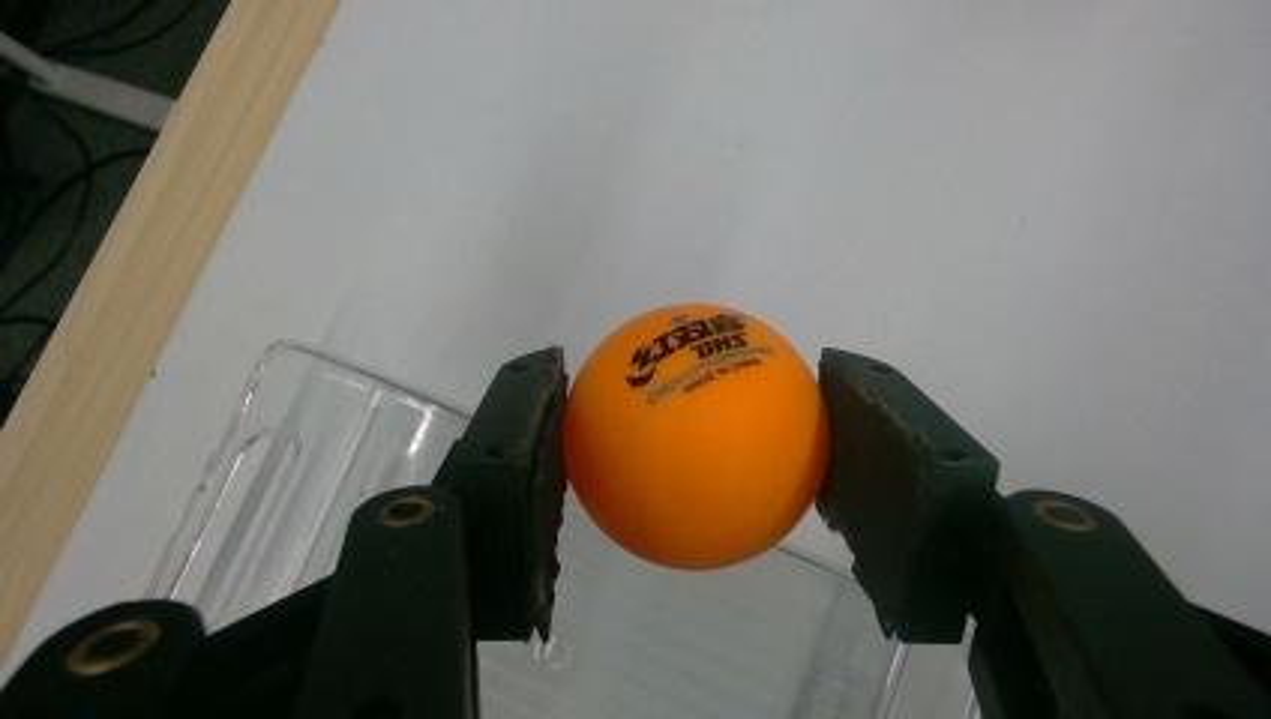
(1) To turn away from the box at <283, 462>, should the wrist camera pan left or right?
Solution: Right.
(2) One statement says the box at <283, 462> is right of the image centre; another says it is left. Which should be rejected, the first or the second?
Solution: The first.
